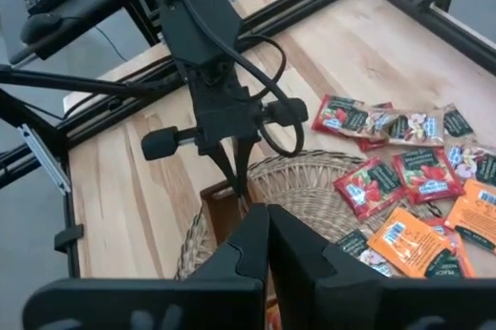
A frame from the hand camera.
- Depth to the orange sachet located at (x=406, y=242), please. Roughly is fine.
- Approx. 15 inches
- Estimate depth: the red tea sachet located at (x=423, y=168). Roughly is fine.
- Approx. 17 inches
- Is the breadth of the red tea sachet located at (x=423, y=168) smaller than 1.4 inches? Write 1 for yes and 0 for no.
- 0
